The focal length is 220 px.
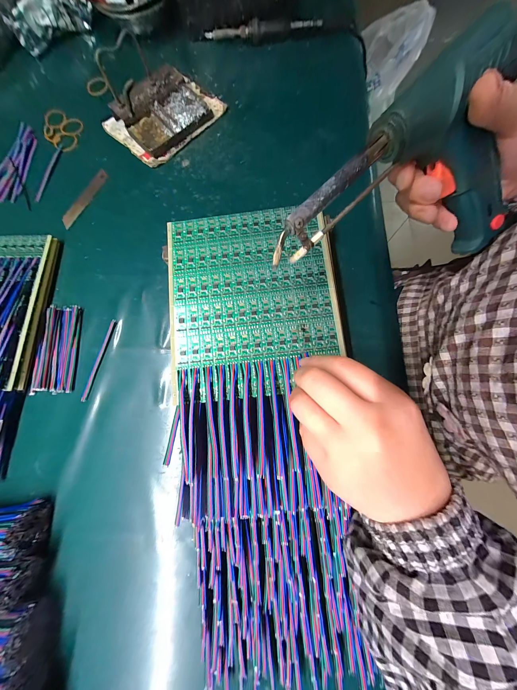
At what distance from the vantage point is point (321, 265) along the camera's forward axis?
8.85 inches

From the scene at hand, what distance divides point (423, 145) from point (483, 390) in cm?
18.0

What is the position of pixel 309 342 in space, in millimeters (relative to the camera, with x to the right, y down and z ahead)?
(48, -2, 212)

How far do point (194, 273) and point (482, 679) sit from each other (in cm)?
31.9

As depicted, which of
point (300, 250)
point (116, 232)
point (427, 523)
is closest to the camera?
point (427, 523)

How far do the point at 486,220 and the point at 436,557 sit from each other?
25.1 centimetres

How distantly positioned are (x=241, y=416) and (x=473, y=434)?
0.193 metres

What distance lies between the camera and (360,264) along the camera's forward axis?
276 mm

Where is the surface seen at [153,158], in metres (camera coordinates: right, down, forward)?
(-0.148, -0.262, 0.313)

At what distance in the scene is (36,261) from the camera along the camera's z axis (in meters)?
0.277

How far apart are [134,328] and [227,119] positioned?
1.108 feet

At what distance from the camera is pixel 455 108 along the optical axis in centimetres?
13.9

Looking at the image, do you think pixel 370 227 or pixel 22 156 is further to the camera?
pixel 22 156

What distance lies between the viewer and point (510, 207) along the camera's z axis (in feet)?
0.651

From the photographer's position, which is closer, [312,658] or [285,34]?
[312,658]

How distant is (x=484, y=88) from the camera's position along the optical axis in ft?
0.417

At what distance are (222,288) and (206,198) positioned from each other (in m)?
0.167

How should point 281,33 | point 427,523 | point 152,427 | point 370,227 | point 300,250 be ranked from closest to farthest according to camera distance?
point 427,523 < point 300,250 < point 152,427 < point 370,227 < point 281,33

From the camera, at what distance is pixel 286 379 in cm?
20.7

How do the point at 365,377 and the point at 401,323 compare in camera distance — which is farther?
the point at 401,323

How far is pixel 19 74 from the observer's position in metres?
0.387

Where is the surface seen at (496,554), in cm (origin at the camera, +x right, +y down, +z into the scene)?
(13.1, 11.5, 12.2)

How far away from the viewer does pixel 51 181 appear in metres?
0.319
